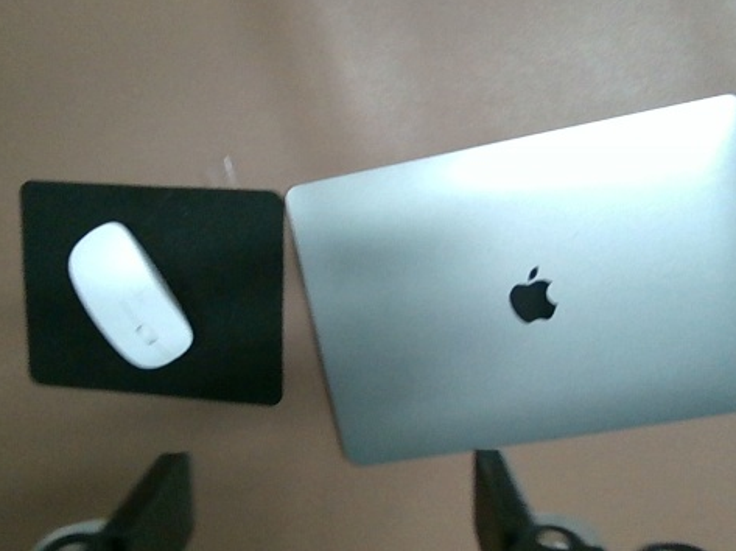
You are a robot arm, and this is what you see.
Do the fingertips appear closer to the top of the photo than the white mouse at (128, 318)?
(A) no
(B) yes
(A) no

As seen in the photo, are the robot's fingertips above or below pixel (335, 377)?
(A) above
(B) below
(B) below

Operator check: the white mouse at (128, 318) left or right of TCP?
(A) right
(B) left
(B) left

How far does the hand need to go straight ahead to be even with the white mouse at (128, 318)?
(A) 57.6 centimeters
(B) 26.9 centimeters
(B) 26.9 centimeters

